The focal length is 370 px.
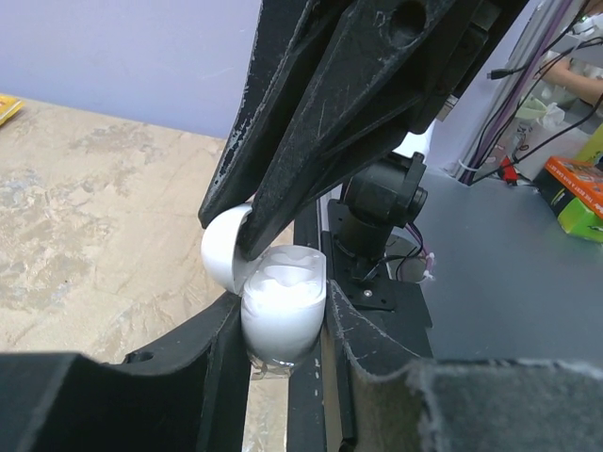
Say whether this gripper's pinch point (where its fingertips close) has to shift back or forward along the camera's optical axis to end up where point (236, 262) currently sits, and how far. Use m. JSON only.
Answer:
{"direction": "back", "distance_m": 0.040}

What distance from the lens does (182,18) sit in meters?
0.562

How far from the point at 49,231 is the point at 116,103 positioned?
337mm

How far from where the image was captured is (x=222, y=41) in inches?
22.99

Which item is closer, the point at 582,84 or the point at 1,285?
the point at 1,285

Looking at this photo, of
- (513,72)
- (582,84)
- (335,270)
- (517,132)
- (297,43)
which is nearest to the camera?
(297,43)

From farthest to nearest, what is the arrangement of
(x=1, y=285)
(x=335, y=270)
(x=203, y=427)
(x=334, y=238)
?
(x=334, y=238) → (x=335, y=270) → (x=1, y=285) → (x=203, y=427)

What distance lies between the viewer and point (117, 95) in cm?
63.5

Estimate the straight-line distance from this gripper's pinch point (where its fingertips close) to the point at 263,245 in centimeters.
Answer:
3.6

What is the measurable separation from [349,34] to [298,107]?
0.021 m

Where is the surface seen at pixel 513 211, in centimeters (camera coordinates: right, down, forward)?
(38.2, -3.3, 67.5)

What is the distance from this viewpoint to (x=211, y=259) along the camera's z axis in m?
0.105

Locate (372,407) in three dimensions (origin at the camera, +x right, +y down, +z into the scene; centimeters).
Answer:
(0.8, 2.3, 4.7)

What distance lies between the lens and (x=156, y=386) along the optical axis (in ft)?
0.150

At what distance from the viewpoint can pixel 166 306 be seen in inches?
14.28

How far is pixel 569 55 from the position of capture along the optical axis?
60.0cm

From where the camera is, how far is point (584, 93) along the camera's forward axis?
66.6 cm

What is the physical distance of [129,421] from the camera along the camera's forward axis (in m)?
0.046

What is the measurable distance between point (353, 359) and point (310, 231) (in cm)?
44.1

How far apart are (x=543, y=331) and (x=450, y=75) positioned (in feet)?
1.490

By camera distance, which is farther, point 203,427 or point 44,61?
point 44,61

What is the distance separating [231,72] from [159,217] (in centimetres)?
29.8

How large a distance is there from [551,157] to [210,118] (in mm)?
672

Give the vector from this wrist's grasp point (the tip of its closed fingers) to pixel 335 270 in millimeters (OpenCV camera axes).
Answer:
(42, 26, 294)

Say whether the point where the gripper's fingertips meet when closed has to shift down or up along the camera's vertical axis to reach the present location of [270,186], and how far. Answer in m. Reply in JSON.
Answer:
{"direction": "up", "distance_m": 0.036}

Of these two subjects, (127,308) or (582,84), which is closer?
(127,308)

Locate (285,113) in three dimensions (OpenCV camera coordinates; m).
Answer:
(-0.006, -0.032, 0.102)
